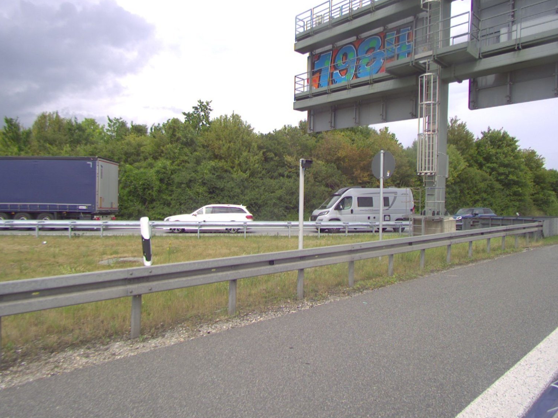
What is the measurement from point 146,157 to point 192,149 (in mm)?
4774

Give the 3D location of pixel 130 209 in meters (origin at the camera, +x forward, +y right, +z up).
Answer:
(26.34, -10.81, -0.03)

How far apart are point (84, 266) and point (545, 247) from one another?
554 inches

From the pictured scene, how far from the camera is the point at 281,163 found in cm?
3163

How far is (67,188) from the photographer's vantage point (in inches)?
779

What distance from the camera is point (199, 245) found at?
1282 cm

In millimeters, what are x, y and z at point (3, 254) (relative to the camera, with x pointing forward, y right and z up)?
(10445, -8019, -1278)

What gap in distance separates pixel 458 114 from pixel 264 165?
22.0m

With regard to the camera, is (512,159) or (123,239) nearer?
(123,239)

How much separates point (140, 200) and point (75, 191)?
24.6 feet

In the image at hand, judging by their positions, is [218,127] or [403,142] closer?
[218,127]

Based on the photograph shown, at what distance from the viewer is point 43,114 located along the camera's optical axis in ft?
109

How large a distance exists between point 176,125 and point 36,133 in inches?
567

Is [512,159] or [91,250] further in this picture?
[512,159]

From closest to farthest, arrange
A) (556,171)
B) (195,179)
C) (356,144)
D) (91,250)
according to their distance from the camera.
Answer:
1. (91,250)
2. (195,179)
3. (356,144)
4. (556,171)

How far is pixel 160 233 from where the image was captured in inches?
692

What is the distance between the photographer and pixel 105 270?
8.60 m

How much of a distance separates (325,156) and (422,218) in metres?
19.6

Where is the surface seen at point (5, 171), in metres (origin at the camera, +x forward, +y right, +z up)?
(19.84, -15.15, 2.02)

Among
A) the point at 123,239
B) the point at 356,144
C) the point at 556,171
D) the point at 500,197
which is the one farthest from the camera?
the point at 556,171

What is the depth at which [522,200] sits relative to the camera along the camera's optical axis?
123 ft

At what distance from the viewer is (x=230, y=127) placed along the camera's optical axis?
1135 inches

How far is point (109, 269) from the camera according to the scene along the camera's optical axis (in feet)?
27.9
